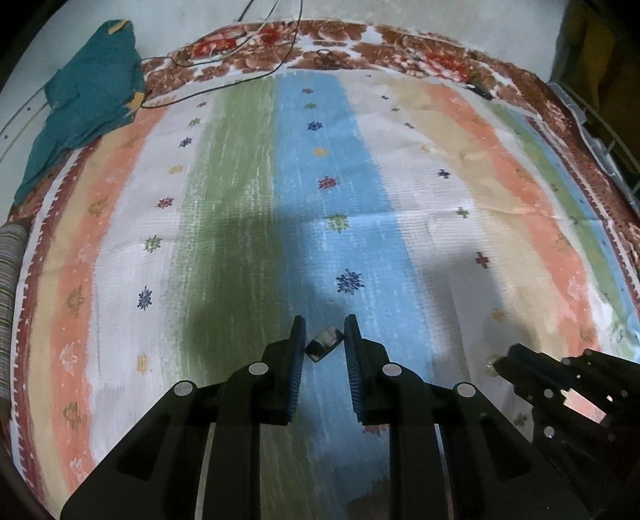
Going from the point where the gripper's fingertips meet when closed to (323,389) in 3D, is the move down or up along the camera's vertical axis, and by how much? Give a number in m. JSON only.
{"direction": "down", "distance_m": 0.057}

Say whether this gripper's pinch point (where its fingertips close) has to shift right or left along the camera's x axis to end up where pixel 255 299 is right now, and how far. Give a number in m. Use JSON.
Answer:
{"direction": "left", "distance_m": 0.055}

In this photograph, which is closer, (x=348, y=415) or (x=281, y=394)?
(x=281, y=394)

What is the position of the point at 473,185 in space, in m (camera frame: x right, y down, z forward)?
(0.193, -0.102, 0.265)

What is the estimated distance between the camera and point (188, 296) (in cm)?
18.7

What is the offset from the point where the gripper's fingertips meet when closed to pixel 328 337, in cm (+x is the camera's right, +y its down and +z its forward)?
(0.2, 0.2, -1.0)

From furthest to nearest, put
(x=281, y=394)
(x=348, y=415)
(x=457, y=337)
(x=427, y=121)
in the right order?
(x=427, y=121)
(x=457, y=337)
(x=348, y=415)
(x=281, y=394)

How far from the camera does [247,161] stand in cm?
26.6

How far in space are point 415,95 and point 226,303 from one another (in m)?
0.492

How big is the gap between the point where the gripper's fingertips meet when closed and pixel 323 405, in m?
0.074

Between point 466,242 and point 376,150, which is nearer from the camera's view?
point 466,242

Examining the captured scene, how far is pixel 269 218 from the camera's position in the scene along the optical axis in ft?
0.754

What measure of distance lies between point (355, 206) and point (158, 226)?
0.210 m

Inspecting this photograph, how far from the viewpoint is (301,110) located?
32.2cm

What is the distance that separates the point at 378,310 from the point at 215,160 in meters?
0.255

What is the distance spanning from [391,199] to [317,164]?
0.306 feet

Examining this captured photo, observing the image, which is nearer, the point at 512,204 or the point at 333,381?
the point at 333,381

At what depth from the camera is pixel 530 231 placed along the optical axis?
239mm

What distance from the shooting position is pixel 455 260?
21.5cm

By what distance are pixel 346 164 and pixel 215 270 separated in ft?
0.598

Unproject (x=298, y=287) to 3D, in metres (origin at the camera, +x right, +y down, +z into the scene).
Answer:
(-0.021, 0.019, 0.201)

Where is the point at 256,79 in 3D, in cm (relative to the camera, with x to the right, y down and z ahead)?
(-13.8, -37.5, 38.3)

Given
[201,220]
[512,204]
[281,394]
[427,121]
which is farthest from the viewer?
[427,121]

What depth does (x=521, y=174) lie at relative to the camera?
0.297m

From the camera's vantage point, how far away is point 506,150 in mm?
326

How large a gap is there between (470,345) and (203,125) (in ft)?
1.452

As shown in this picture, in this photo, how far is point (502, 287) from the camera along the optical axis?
20.4 cm
